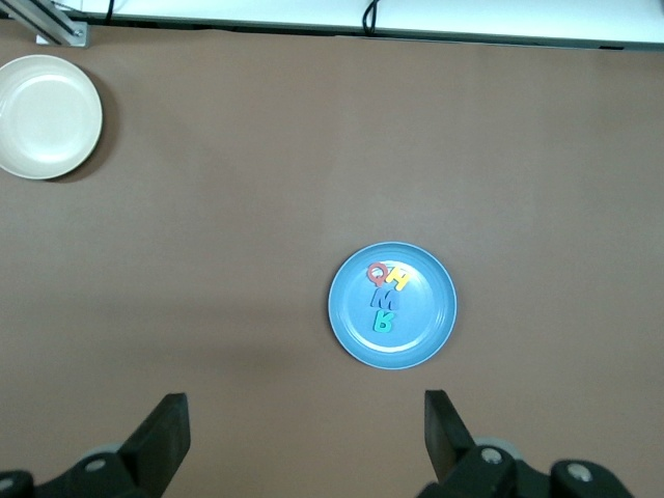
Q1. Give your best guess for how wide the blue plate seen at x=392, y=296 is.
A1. Approximately 197 mm.

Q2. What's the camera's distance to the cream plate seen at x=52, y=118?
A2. Approximately 644 mm.

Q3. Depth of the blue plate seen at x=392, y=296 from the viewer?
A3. Approximately 635 mm.

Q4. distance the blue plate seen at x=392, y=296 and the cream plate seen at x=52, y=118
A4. Approximately 619 mm.

